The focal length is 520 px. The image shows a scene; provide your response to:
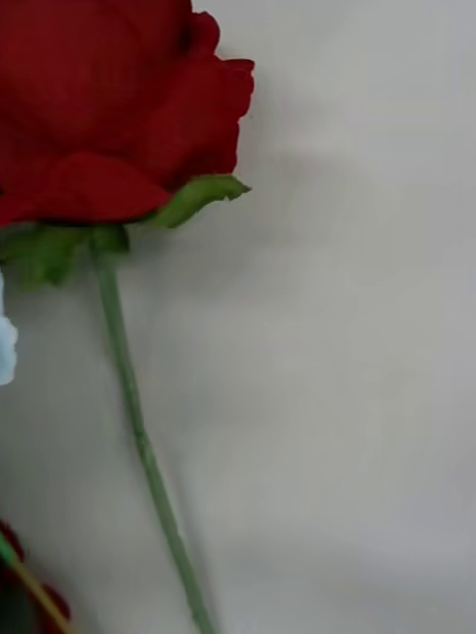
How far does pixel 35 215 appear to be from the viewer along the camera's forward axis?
0.432ft

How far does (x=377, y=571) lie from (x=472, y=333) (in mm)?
97

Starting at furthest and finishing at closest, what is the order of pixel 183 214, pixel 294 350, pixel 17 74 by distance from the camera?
pixel 294 350, pixel 183 214, pixel 17 74

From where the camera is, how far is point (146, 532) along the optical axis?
0.20m

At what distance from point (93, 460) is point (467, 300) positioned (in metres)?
0.15

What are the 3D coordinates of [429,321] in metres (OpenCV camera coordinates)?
(0.066, 0.002, 0.177)

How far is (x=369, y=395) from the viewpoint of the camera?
7.20 inches

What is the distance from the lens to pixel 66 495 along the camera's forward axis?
0.20 meters

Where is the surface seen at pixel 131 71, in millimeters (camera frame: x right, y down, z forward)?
(-25, -58, 126)

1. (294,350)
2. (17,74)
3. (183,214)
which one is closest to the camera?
(17,74)

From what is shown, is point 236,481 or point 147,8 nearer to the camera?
point 147,8

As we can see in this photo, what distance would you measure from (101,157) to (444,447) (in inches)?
5.80

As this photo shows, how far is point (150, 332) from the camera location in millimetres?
189

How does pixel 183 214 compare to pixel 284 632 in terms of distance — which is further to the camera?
pixel 284 632

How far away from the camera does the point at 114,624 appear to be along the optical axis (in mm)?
208

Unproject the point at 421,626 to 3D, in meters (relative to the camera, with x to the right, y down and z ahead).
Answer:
(0.072, 0.122, 0.193)

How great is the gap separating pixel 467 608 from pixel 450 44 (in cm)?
20.1

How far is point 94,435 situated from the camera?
19.7 centimetres

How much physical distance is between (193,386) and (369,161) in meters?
0.10

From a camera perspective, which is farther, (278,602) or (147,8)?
(278,602)

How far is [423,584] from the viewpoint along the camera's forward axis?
0.19 metres

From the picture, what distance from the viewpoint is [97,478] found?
200 millimetres

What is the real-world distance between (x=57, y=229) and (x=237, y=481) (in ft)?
0.36
